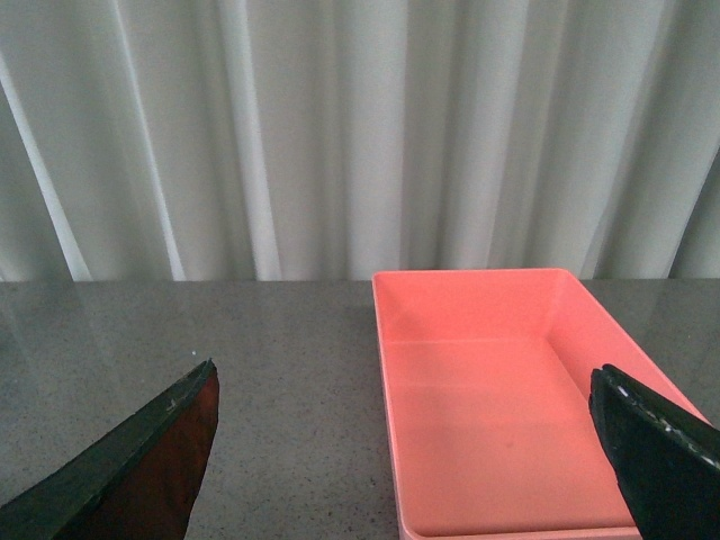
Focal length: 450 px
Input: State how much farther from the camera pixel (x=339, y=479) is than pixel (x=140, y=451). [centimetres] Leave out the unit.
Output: 33.4
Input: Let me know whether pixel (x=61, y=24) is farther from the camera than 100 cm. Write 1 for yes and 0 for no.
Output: 0
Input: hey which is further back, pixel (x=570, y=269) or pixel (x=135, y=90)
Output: pixel (x=570, y=269)
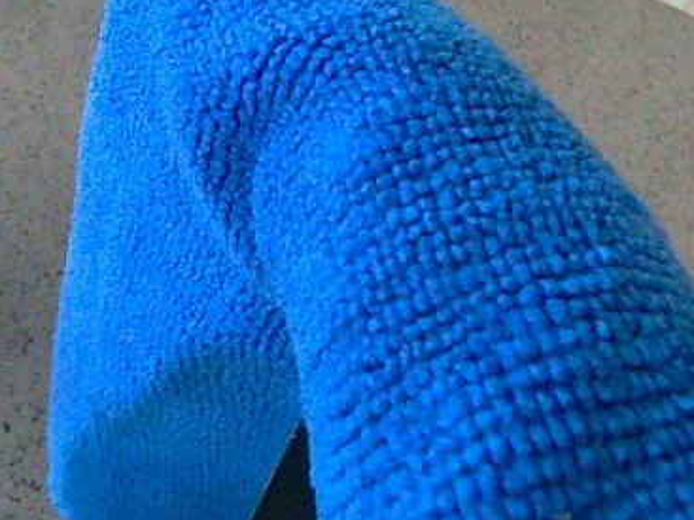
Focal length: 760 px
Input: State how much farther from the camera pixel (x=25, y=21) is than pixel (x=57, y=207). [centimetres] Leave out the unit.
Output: 5.7
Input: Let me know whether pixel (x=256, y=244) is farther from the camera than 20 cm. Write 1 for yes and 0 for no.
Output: 0
